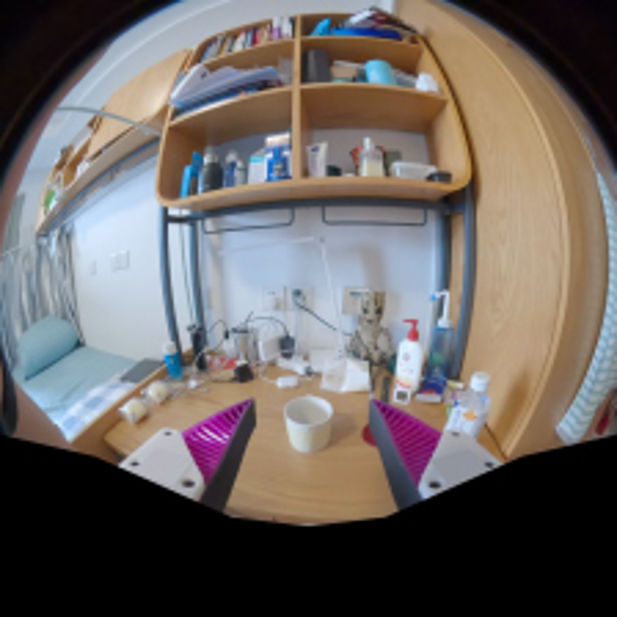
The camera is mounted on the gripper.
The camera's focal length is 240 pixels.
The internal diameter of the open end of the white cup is 83 mm.
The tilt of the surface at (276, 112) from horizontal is 1°.
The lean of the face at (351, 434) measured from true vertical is 90°.
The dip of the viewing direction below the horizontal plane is 15°.
